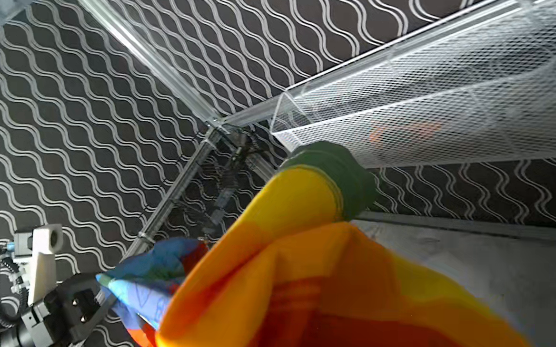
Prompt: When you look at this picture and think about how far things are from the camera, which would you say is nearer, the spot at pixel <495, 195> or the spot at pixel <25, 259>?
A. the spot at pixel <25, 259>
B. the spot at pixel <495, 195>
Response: A

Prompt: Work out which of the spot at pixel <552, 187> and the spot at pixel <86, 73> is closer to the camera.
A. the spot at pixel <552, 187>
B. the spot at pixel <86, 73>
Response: A

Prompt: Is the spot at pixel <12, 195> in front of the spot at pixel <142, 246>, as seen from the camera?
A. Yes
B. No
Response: A

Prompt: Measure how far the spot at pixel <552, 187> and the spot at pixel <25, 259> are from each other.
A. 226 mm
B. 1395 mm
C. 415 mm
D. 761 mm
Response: D

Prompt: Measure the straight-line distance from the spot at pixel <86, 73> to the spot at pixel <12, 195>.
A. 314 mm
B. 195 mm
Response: A

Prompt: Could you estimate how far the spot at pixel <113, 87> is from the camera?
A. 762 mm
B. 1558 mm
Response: A

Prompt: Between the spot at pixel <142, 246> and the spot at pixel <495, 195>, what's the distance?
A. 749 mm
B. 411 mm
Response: A

